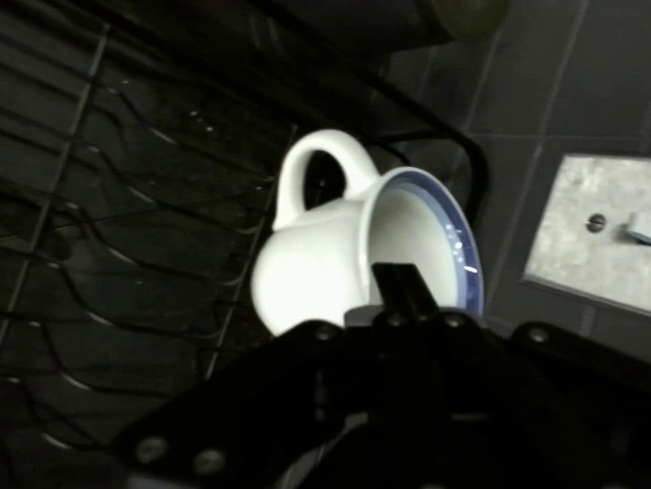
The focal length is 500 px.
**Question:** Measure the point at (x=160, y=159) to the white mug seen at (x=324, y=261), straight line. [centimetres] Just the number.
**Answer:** 10.6

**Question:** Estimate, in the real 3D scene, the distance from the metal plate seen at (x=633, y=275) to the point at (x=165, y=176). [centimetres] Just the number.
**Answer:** 22.4

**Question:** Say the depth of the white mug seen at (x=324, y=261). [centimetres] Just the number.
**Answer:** 22.7

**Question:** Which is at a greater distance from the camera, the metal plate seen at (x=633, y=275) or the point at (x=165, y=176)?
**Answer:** point at (x=165, y=176)

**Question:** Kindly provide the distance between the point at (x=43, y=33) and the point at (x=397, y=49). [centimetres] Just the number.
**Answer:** 16.6

